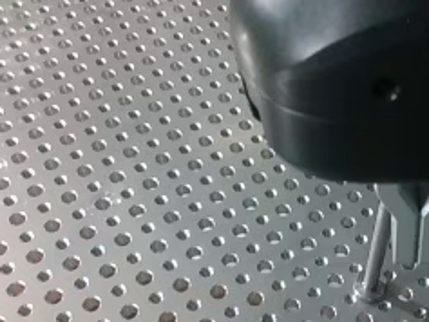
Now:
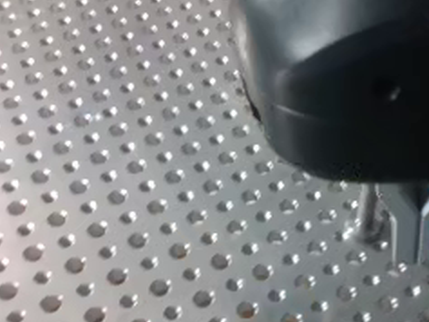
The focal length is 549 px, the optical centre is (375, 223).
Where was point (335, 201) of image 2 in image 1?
[341, 265]
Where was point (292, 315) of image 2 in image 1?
out of view
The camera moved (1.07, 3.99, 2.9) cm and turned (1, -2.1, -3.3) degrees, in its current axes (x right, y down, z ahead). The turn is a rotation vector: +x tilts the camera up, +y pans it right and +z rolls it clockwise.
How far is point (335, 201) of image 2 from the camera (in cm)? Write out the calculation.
In image 1: (341, 265)
Lens distortion: small
Corrected for the turn = (341, 265) rotated by (-1, 2.1, 3.3) degrees = (358, 273)
Shift in y = 273 - 201 = 72 px
Pixels from centre = 273 - 223 = 50 px
Depth = (focal length · move down - pixels from centre · move ahead) / shift = (549 · 3.99 - 50 · 2.9) / 72 = (2190.51 - 145) / 72 = 2045.51 / 72 = 28.4 cm
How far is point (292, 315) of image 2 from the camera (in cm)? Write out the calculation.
In image 1: out of view, so can't triangulate
Estimated depth ≈ 24.7 cm
